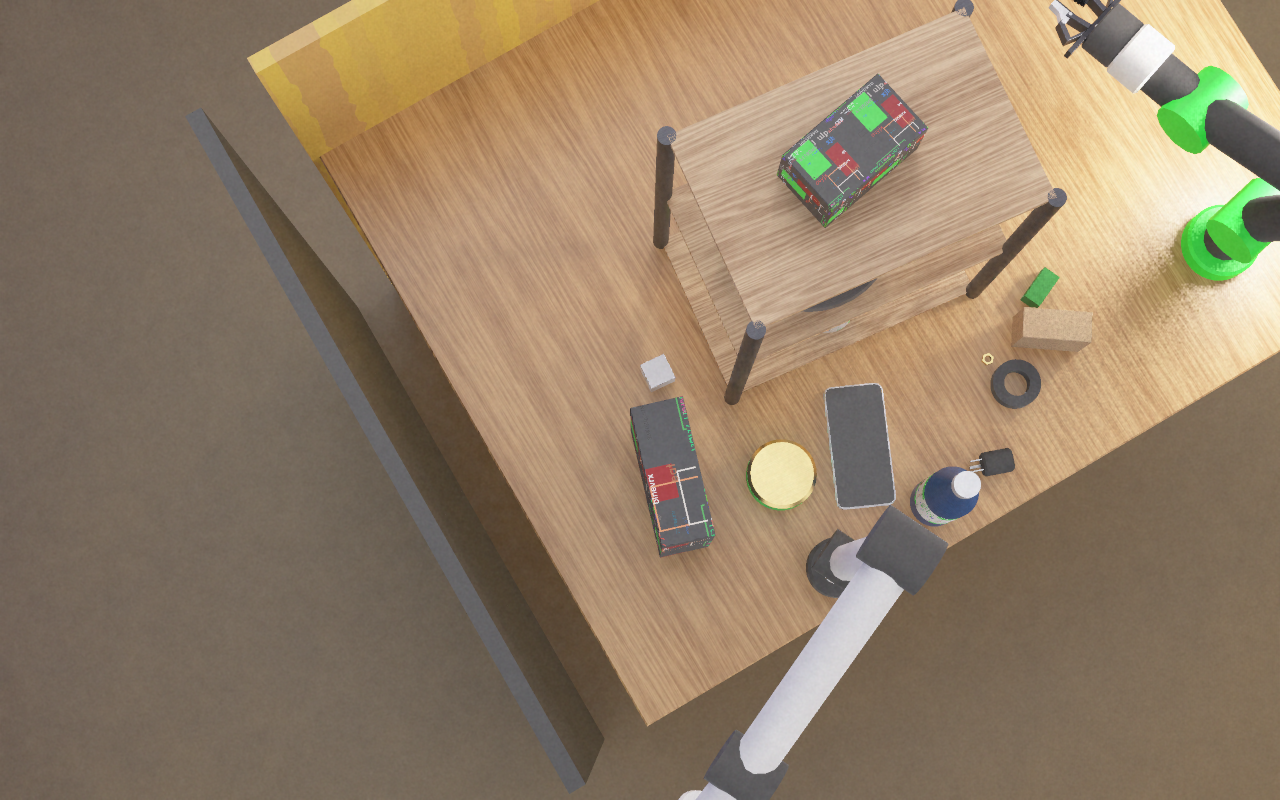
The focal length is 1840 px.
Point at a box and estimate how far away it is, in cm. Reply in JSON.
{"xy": [1052, 329], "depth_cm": 223.0}
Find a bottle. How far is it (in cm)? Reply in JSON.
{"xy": [945, 496], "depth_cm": 209.8}
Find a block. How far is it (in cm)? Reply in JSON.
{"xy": [1040, 288], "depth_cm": 228.1}
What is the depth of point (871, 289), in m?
2.064
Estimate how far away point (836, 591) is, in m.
2.220
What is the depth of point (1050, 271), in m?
2.284
